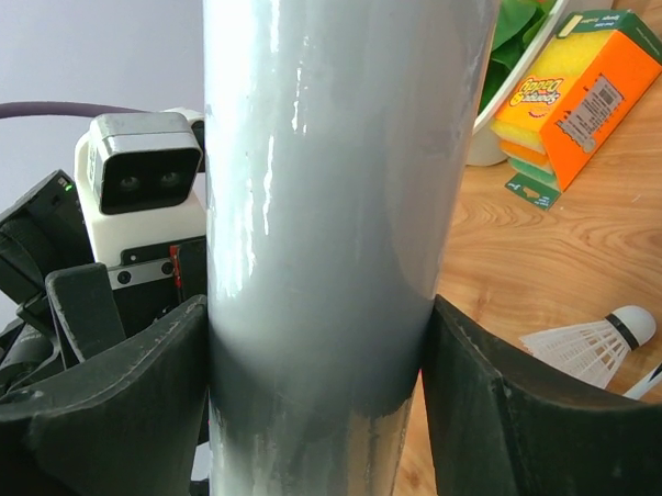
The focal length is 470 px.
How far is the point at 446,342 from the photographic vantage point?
4.34 inches

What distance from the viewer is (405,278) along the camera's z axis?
0.329ft

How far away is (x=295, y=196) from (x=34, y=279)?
235mm

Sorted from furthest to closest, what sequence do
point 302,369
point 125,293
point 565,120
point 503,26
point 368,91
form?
point 503,26, point 565,120, point 125,293, point 302,369, point 368,91

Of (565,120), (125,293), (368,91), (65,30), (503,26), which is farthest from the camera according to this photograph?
(65,30)

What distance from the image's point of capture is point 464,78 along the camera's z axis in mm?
89

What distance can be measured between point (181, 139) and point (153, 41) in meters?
0.56

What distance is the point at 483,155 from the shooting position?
0.51 metres

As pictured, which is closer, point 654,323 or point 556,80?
point 654,323

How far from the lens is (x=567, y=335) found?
32.0 centimetres

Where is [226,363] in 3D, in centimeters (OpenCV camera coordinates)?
(-2.5, 2.8, 11.2)

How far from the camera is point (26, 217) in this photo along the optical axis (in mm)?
241

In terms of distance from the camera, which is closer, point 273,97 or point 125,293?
point 273,97

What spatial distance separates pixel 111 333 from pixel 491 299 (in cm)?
36.0

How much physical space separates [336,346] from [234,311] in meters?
0.02

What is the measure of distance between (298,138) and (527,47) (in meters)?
0.45

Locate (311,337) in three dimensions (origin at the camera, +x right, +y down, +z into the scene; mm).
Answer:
(-4, 19, 98)

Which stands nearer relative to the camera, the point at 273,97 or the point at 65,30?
the point at 273,97

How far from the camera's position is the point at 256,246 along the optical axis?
0.313 feet

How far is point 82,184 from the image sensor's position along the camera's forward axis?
8.13 inches

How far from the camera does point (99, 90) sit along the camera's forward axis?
641 millimetres

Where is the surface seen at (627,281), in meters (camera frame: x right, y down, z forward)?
(0.217, 0.025, 0.351)

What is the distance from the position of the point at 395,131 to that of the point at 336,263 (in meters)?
0.03
